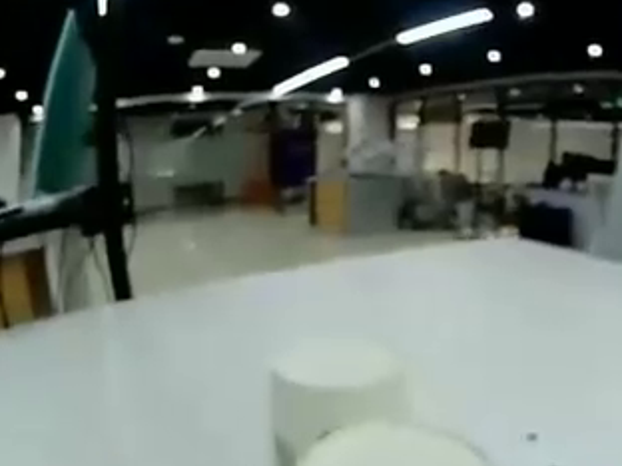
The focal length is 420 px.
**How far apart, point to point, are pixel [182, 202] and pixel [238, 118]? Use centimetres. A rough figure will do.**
155

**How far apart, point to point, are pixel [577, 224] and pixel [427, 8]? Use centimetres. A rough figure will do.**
280

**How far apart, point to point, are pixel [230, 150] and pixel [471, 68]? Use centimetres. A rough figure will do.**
378

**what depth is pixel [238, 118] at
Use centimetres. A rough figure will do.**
645

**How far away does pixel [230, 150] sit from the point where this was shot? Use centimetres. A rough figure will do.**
655

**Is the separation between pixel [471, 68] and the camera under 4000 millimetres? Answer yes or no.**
no

